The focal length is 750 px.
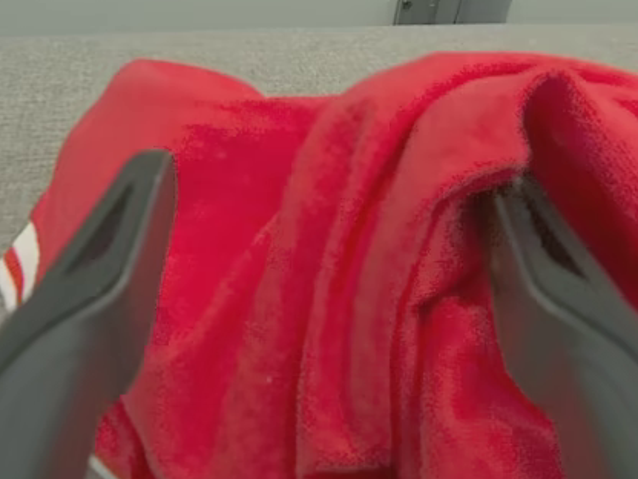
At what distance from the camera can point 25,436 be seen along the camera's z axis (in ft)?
0.225

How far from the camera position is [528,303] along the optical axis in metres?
0.085

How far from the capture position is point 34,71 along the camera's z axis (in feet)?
0.849

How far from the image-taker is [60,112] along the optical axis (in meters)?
0.242

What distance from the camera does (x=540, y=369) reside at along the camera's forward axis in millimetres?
86

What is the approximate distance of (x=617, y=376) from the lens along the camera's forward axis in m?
0.075

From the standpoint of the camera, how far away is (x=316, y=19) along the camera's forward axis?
593 mm

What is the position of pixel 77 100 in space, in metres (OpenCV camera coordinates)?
(-0.082, -0.047, 0.249)

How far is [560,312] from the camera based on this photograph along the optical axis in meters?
0.081

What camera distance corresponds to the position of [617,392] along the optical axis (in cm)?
7.4
